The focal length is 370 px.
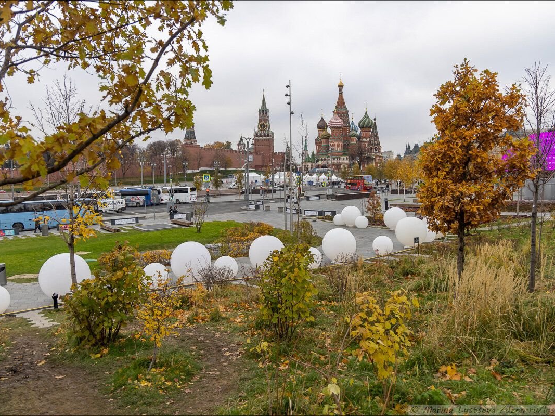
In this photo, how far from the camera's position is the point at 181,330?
6.27 m

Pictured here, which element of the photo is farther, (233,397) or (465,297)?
(465,297)

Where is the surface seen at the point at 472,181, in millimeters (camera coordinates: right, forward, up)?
(3858, 7457, 520)

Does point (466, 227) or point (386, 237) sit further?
point (386, 237)

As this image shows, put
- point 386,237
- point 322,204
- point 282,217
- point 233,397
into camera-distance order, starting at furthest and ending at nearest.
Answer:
point 322,204 > point 282,217 > point 386,237 > point 233,397

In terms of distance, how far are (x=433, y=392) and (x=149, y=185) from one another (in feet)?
198

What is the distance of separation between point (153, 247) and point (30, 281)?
5.19m

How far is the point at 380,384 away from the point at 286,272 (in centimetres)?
179

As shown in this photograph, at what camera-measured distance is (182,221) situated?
24527mm

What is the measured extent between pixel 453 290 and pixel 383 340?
3.85 metres

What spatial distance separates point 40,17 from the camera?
3.39m

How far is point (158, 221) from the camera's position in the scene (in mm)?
26268

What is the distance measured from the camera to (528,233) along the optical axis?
595 inches

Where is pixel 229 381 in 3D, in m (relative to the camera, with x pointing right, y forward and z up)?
(-0.56, 4.28, -2.01)

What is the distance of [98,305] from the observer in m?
5.22

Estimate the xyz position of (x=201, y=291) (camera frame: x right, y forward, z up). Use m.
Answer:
(-1.67, 8.11, -1.85)

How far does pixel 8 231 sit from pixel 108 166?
25560 millimetres

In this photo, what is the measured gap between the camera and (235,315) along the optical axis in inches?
275

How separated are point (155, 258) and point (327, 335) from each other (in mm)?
8821

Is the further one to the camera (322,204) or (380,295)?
(322,204)

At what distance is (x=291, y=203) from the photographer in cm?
1561

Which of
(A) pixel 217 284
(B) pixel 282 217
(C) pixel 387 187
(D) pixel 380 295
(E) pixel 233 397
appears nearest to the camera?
(E) pixel 233 397

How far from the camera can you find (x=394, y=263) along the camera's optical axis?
35.8 ft
